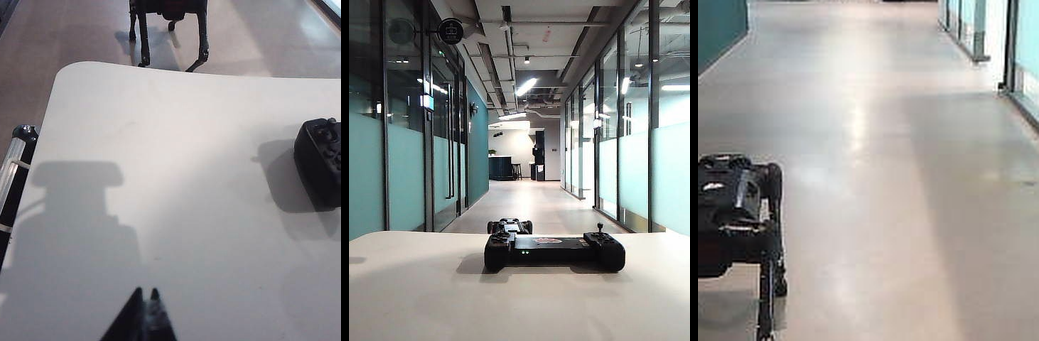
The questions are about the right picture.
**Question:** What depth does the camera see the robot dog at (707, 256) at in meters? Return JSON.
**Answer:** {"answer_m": 1.64}

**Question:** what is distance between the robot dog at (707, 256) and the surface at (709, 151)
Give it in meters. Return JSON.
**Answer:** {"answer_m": 2.30}

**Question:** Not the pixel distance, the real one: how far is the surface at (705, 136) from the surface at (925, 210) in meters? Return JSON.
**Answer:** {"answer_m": 1.60}

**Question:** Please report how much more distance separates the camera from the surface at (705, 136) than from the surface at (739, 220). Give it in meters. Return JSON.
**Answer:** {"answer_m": 2.46}

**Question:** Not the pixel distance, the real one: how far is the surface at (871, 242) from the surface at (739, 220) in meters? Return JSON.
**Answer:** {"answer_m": 1.05}

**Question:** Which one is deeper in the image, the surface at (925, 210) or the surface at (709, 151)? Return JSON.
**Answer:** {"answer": "surface at (709, 151)"}

